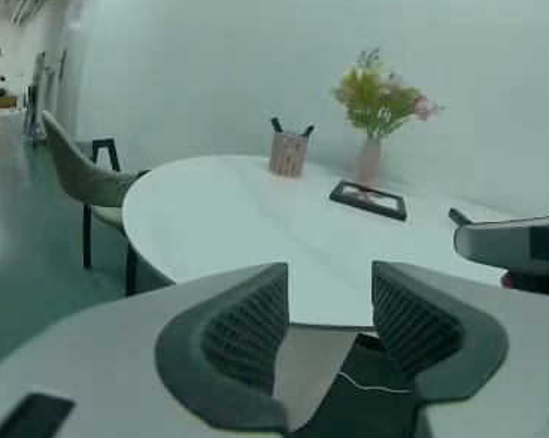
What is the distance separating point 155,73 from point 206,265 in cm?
124.1

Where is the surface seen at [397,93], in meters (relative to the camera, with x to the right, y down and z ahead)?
(0.293, -0.297, 0.428)

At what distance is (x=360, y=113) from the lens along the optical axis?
0.50 m

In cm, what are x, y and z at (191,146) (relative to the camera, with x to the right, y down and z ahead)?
(-39.5, -31.7, 101.7)

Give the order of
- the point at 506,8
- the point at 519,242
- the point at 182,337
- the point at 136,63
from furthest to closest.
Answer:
the point at 136,63
the point at 506,8
the point at 519,242
the point at 182,337

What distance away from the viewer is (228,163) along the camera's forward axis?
572 mm

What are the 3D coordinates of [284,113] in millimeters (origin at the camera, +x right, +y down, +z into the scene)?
(24, -371, 746)

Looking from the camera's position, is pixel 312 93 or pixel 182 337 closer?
pixel 182 337

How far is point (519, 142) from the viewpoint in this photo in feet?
1.34

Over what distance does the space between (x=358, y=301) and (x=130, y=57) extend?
168.7 cm

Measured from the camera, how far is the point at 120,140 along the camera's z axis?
4.403 feet

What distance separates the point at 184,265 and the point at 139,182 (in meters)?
0.23

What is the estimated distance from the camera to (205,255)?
26.7 cm

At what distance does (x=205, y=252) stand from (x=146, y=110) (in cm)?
122.6

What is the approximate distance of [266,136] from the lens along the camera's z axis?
81.1 cm

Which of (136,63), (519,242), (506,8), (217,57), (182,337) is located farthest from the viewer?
(136,63)

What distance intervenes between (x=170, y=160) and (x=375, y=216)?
3.445 ft

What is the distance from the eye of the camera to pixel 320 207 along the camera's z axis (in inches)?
16.42

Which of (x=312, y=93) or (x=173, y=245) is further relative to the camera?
(x=312, y=93)

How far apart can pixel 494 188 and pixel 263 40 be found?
0.98 meters

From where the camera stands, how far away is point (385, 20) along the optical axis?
46.4 cm

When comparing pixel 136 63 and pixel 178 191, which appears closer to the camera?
pixel 178 191

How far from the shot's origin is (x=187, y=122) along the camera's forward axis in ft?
3.25
